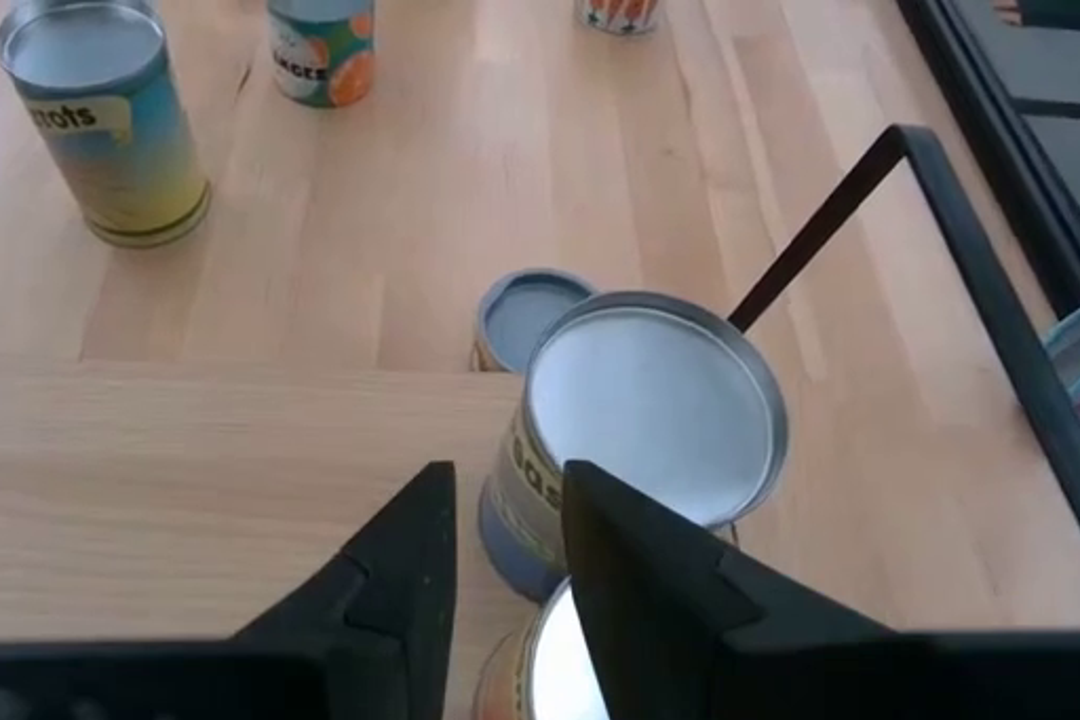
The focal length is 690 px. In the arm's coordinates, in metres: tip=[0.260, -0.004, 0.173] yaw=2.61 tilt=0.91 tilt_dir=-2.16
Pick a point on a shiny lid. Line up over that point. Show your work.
Shiny lid: at (70, 43)
Spot straight below the gripper: (442, 672)
Gap right in the image ≈ -0.169 m
Gap up in the image ≈ 0.231 m
Image right, in the arm's axes = (cos(yaw), sin(yaw)) = (cos(2.61), sin(2.61)) = (-0.862, 0.507)
Image up, in the arm's axes = (-sin(yaw), cos(yaw)) = (-0.507, -0.862)
Move = gap right × image right + gap up × image up = -0.169 × (-0.862, 0.507) + 0.231 × (-0.507, -0.862) = (0.029, -0.285) m
New position = tip + move = (0.260, -0.004) + (0.029, -0.285) = (0.289, -0.289) m
Length of the move = √(0.029² + (-0.285)²) = 0.286 m
Lined up already (within 0.02 m)? 0.286 ≥ 0.02, so no
